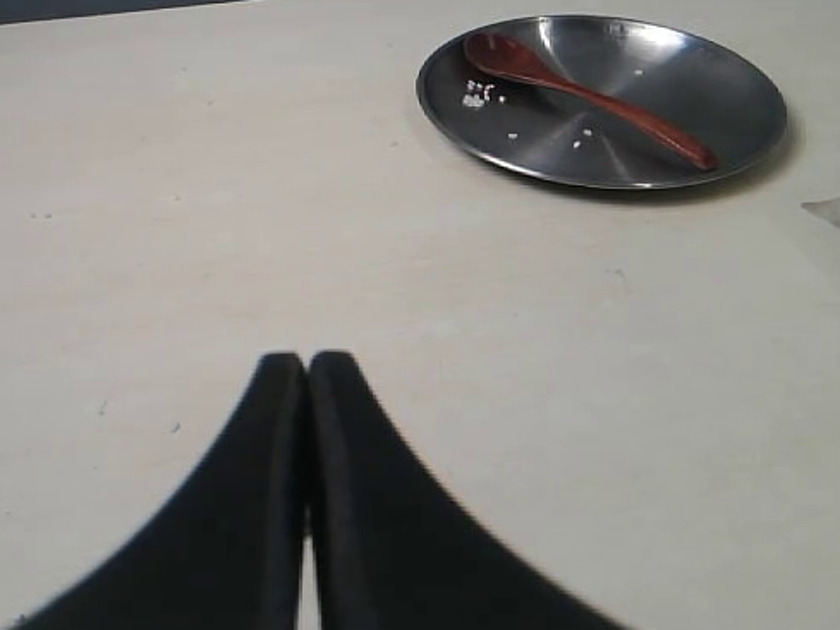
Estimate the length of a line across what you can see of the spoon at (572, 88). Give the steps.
True span ~ 16.1 cm
Endpoints: (466, 41), (709, 150)
Apparent span = sqrt((709 - 466)**2 + (150 - 41)**2) = 266 px
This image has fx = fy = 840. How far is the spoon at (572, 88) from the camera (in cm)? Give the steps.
Depth = focal length * true span / apparent span = 840 * 16.1 / 266 = 50.8 cm
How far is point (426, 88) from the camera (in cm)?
50.2
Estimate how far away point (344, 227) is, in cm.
41.7
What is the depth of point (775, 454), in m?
0.30
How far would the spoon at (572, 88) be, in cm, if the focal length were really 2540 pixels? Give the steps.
Depth = focal length * true span / apparent span = 2540 * 16.1 / 266 = 153.7 cm
